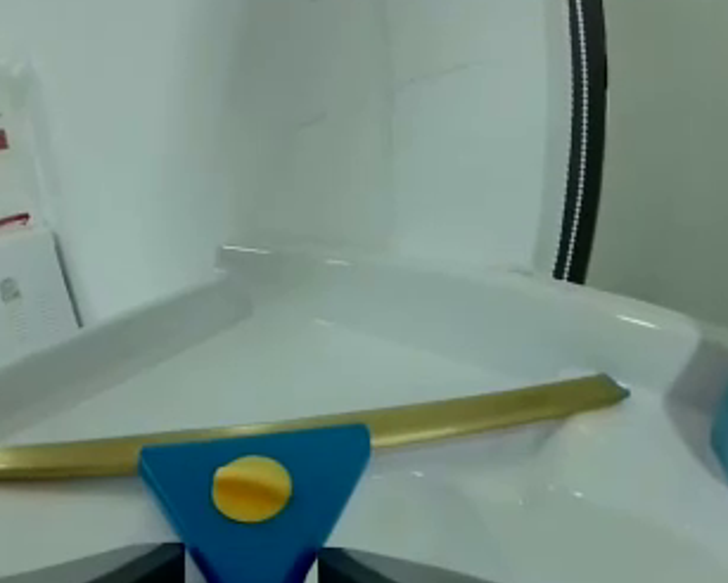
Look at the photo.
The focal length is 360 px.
Find the distance between point column 520, row 325 and the camera.
7.9 inches

Which one's further back, point column 10, row 290 or point column 326, row 88?
point column 10, row 290

Roughly how much farther back than point column 420, row 195 is point column 119, row 216?
10.3 inches

Estimate how far from the lens point column 105, row 214 is.
21.2 inches

How far apart are point column 105, row 214 and point column 397, row 122 in real space, point to point?
22.1 inches

How much distance separates the camera from point column 397, row 122?
9.4 inches

